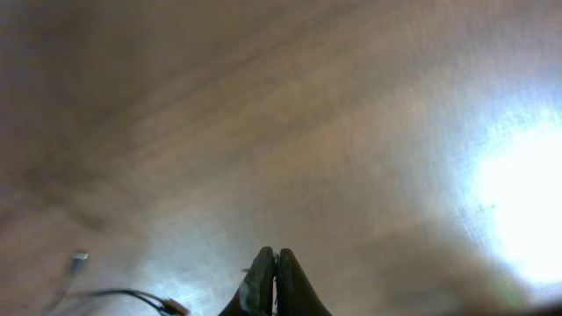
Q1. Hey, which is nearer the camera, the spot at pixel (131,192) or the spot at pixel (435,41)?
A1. The spot at pixel (435,41)

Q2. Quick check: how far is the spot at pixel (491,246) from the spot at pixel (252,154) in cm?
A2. 23.2 cm

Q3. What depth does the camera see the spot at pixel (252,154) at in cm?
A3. 26.8 cm

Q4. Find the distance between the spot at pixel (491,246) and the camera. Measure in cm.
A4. 25.4 cm

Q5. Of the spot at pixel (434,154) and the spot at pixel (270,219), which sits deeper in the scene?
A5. The spot at pixel (270,219)

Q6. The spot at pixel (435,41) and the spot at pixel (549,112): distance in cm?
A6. 10.5 cm

